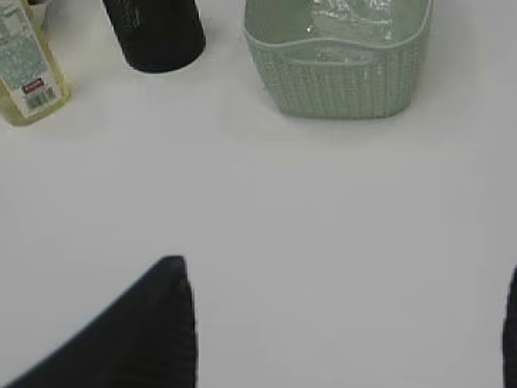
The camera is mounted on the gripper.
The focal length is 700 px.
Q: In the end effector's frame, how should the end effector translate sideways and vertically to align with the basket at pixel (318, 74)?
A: Left by 0.6 in and down by 4.6 in.
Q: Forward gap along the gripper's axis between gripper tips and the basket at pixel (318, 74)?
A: 16.4 in.
